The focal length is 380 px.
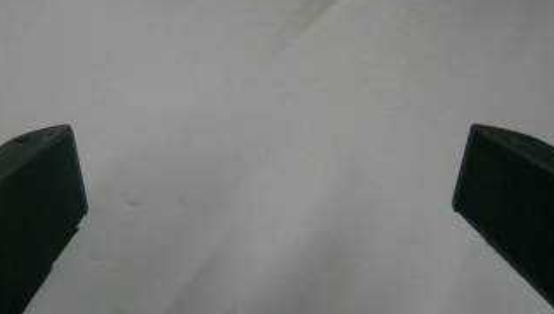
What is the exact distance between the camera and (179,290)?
129 mm

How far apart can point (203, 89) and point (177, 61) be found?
23 mm

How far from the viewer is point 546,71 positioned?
243 millimetres

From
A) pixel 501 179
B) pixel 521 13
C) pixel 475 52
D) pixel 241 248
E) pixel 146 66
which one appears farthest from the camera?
pixel 521 13

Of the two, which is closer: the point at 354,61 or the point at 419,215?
the point at 419,215

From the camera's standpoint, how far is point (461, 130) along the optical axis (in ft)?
0.658

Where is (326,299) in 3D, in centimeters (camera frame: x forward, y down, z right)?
(13.8, 5.2, 1.8)

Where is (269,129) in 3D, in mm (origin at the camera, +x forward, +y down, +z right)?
(178, -13, -4)

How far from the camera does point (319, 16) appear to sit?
236 millimetres

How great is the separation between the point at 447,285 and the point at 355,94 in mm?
101

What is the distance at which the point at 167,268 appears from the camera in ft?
0.436

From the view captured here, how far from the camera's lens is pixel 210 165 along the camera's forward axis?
161mm

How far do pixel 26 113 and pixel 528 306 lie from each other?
0.222 m

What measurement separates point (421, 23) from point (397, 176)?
0.127 m

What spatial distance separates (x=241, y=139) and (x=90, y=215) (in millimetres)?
71

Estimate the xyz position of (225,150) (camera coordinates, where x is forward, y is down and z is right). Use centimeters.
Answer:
(16.7, -0.3, -2.3)

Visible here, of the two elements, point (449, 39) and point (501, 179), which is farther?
point (449, 39)

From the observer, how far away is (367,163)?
0.177 metres

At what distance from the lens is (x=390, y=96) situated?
0.206 meters

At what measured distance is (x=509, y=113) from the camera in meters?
0.214

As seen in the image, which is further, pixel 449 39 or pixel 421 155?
pixel 449 39

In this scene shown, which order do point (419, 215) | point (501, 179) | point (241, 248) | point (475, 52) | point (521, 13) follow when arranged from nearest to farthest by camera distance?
point (501, 179), point (241, 248), point (419, 215), point (475, 52), point (521, 13)

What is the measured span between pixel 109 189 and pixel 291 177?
0.248 feet
